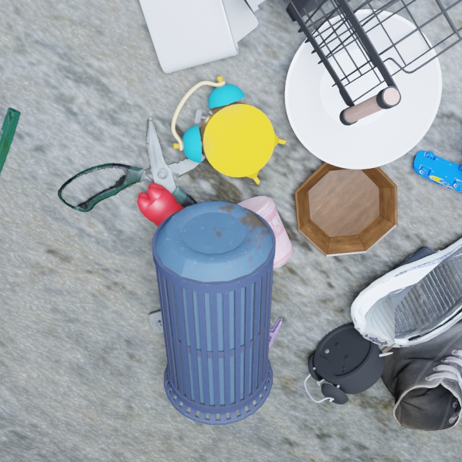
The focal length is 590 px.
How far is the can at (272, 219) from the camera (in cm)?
72.0
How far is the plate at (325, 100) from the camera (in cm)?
67.0
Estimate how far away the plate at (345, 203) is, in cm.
72.9
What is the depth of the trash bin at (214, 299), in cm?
67.8
